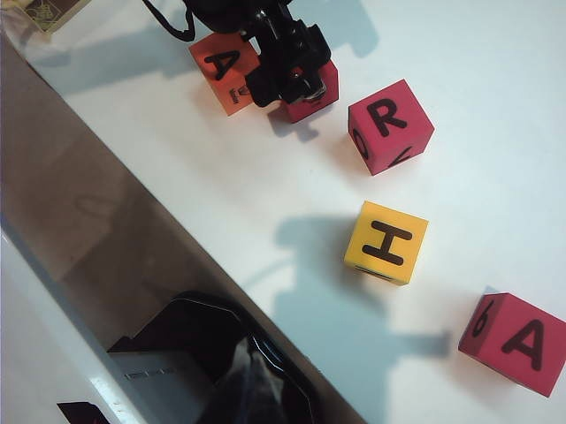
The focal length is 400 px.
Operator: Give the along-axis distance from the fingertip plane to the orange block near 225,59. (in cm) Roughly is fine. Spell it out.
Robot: Thirty-two centimetres.
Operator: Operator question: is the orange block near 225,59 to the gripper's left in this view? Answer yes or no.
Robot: Yes.
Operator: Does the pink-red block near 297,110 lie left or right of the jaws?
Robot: Right.
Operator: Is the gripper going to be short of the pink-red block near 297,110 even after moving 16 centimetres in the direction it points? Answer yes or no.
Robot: Yes.
